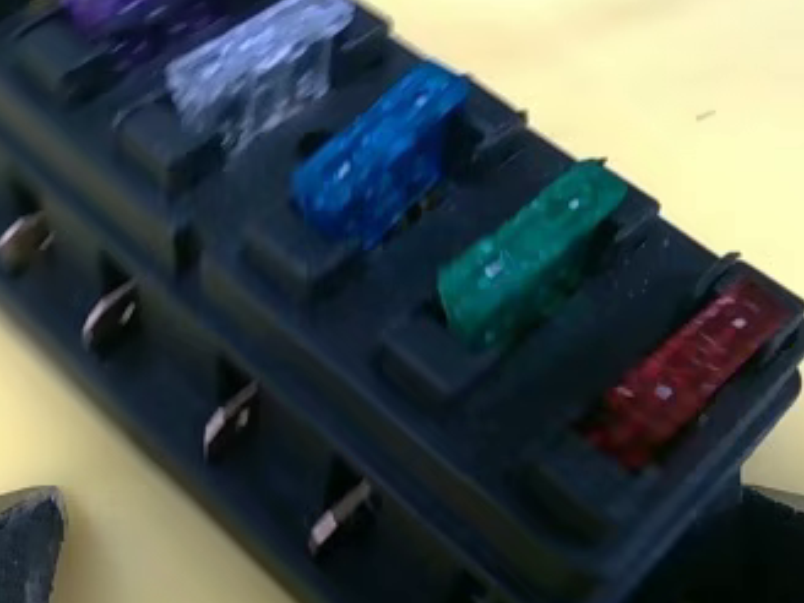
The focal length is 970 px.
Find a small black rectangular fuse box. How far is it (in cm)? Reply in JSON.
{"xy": [415, 476], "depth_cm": 8.2}
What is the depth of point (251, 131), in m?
0.10
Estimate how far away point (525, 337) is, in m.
0.09
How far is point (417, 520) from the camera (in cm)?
8.4
